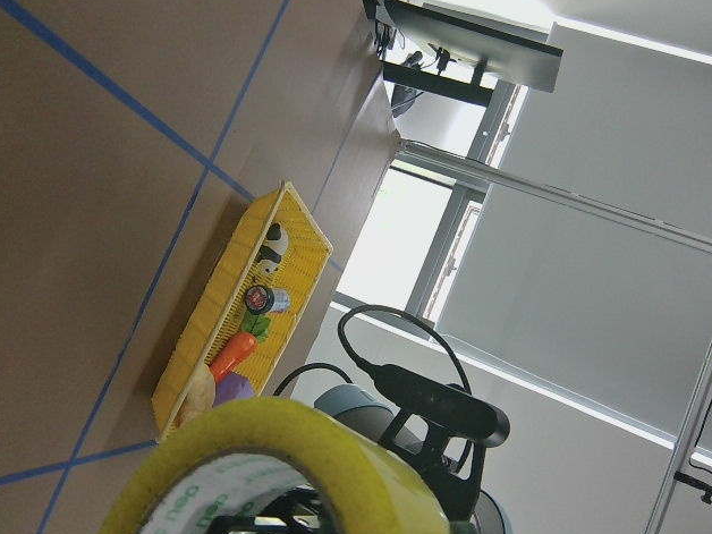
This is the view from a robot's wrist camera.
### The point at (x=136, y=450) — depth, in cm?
The point at (x=136, y=450) sits about 76.8 cm away.

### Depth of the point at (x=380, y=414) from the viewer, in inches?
About 17.9 in from the camera.

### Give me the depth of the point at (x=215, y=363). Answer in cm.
Roughly 85.1 cm.

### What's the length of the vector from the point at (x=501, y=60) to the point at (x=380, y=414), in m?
Best guess: 0.792 m.

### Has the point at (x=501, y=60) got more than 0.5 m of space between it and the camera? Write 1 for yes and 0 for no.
1

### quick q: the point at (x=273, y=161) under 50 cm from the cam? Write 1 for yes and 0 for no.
0

